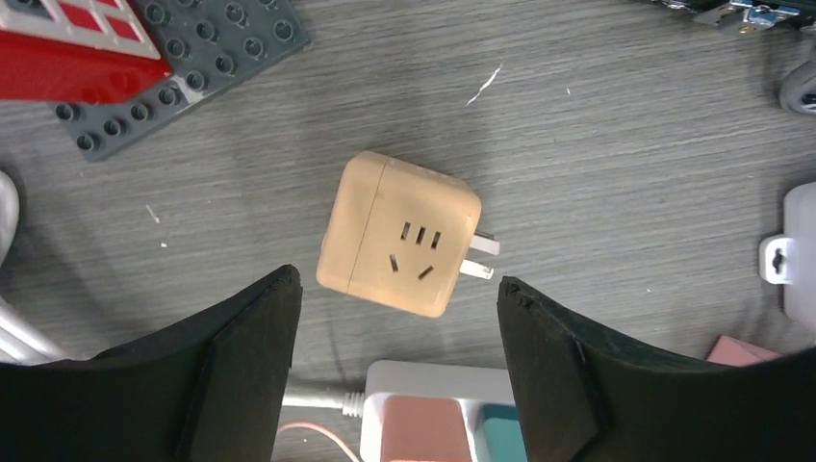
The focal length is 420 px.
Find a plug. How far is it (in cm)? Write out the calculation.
Location: (400, 236)
Endpoints: (392, 307), (432, 171)
Apparent size = √((432 - 392)² + (307 - 171)²) = 142 px
Physical size ≈ 5.9 cm
Distance from the camera = focal length · physical size / apparent size = 420 · 5.9 / 142 = 17.5 cm
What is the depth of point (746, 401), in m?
0.05
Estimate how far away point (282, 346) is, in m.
0.13
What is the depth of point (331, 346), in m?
0.24
